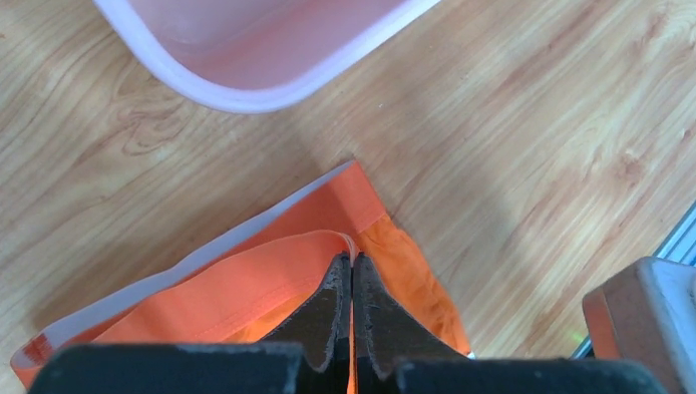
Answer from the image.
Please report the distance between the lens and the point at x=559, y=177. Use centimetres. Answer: Somewhere near 30.3 cm.
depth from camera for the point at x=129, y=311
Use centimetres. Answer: Close to 18.0 cm.
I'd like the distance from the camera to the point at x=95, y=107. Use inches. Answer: That's 6.3 in.
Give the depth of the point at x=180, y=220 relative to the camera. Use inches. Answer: That's 7.2 in.
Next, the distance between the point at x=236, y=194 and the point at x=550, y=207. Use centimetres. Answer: Somewhere around 22.5 cm.
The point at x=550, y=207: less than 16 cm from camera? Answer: no
